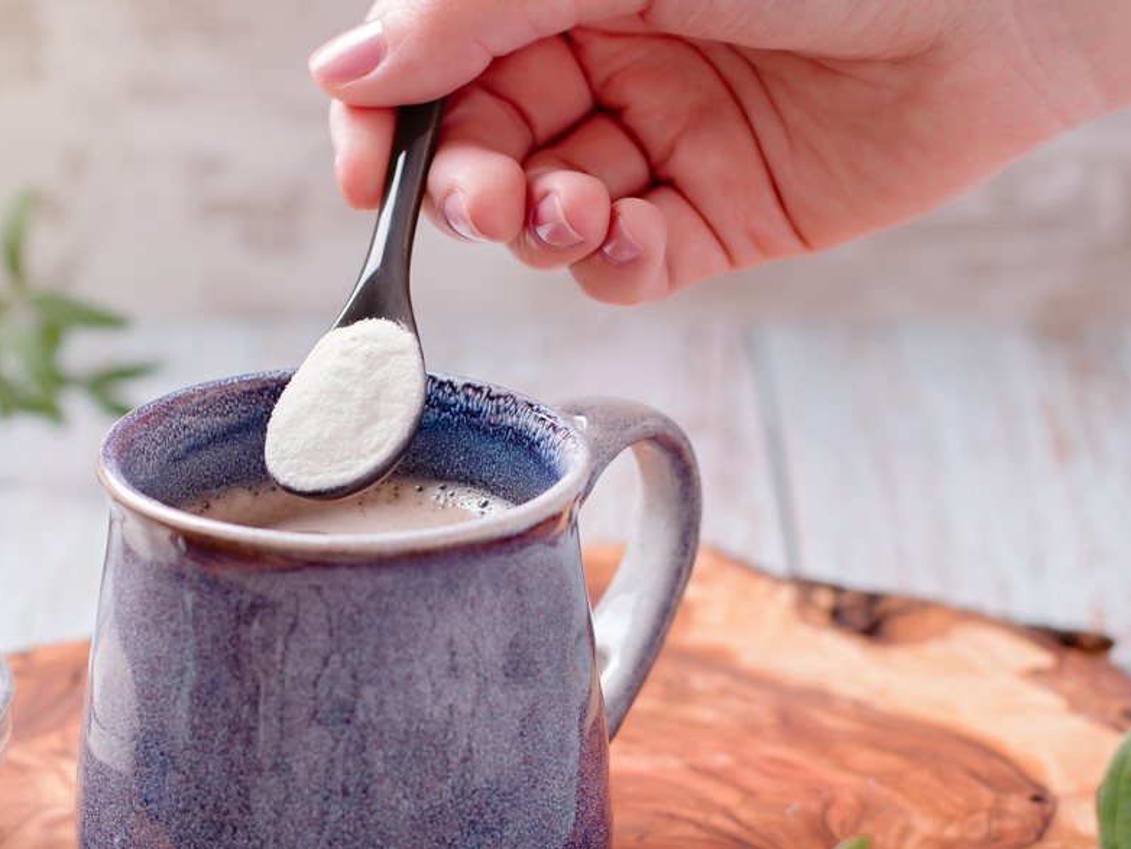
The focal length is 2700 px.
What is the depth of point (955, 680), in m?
0.58
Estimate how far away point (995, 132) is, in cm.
60.3
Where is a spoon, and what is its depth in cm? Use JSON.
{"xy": [363, 349], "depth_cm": 48.6}
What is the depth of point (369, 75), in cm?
53.7
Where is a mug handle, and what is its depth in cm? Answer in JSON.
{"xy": [645, 547], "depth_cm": 51.2}
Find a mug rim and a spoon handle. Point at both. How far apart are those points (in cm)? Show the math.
Mug rim: pixel (352, 541), depth ≈ 42.8 cm
Spoon handle: pixel (397, 222), depth ≈ 52.0 cm
Gap in the image plane ≈ 6.0 cm
Depth gap = 52.0 - 42.8 = 9.2 cm
Straight-line distance = √(gap in the image plane² + depth gap²) = √(6.0² + 9.2²) = 11.0 cm
